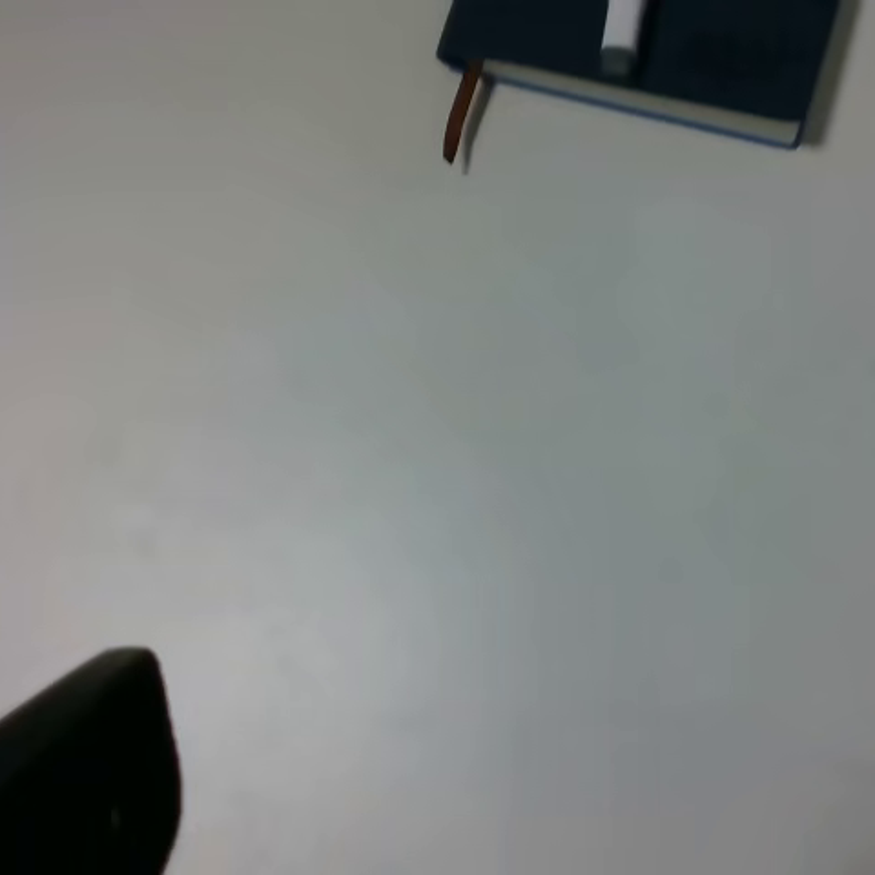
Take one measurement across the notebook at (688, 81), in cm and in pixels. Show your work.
Real size ≈ 14.5 cm
Edges: (462, 81), (821, 81)
Apparent size = 821 − 462 = 359 px
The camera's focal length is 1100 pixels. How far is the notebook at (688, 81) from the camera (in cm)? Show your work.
Distance from the camera = focal length × real size ÷ apparent size = 1100 × 14.5 ÷ 359 = 44.4 cm
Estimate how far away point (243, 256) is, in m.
0.467
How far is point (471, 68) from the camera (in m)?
0.460
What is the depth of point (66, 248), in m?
0.476
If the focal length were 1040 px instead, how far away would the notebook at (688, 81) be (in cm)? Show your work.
Distance from the camera = focal length × real size ÷ apparent size = 1040 × 14.5 ÷ 359 = 42.0 cm
